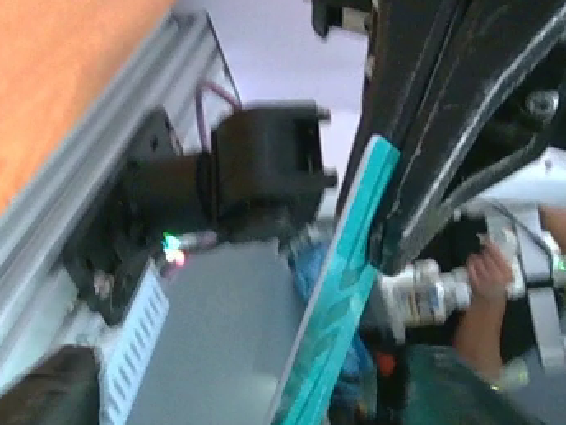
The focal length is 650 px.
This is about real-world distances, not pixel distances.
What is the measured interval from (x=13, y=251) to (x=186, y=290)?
211 millimetres

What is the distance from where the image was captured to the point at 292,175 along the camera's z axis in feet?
1.355

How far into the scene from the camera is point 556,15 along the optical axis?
4.49 inches

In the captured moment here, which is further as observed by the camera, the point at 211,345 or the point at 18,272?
the point at 211,345

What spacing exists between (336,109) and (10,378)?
0.528 meters

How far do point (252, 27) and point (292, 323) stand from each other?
0.374 metres

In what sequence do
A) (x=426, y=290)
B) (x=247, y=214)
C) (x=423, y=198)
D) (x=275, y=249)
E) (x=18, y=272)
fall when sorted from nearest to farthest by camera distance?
(x=423, y=198)
(x=18, y=272)
(x=247, y=214)
(x=275, y=249)
(x=426, y=290)

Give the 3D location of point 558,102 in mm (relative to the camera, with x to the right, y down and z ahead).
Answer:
(62, -25, 146)

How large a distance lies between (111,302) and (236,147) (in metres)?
0.130

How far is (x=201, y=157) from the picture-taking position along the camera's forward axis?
0.453 metres

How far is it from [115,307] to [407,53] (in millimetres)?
353

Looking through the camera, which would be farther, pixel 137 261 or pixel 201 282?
pixel 201 282

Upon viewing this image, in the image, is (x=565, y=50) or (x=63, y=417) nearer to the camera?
(x=63, y=417)

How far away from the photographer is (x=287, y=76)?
75.4cm

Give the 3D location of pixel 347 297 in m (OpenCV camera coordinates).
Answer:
(0.011, 0.014, 0.110)

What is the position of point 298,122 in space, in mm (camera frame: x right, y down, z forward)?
(10, -60, 426)

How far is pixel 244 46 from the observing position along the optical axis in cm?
73.5

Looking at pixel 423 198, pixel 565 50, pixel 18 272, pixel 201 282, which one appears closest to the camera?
pixel 423 198

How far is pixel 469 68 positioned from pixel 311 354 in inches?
2.21

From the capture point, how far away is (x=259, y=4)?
2.293ft

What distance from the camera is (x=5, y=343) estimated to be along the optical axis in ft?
1.110

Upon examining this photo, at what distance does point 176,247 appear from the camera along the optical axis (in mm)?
524

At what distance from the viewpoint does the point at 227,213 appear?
1.409ft
